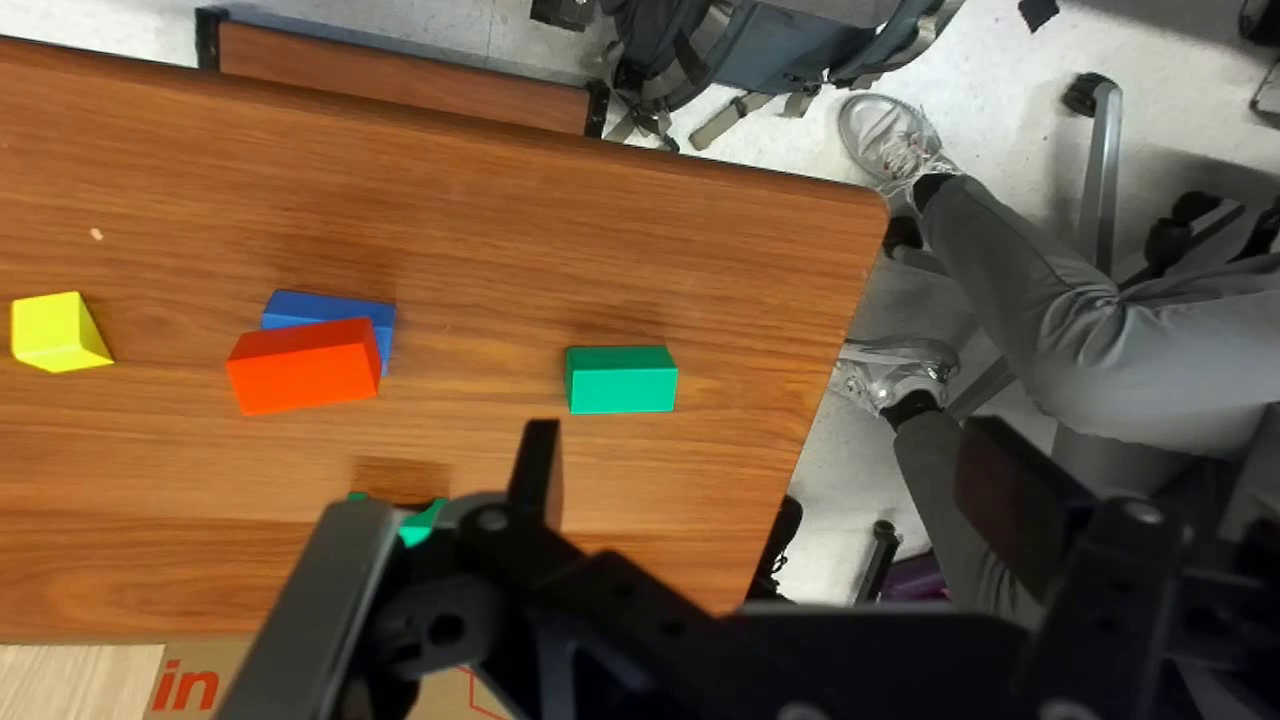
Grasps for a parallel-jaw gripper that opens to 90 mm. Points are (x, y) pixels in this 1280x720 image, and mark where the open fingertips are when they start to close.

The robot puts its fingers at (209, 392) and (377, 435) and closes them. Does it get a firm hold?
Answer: No

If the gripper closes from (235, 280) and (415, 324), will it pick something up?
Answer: No

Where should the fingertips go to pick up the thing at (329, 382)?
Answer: [[227, 314], [402, 363]]

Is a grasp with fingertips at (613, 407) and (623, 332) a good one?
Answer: Yes

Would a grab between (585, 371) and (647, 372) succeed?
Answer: No

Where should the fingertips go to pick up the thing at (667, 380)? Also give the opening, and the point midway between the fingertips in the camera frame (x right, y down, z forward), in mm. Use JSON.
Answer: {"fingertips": [[539, 371], [690, 372]], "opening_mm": 88, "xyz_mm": [-15, 5, 422]}

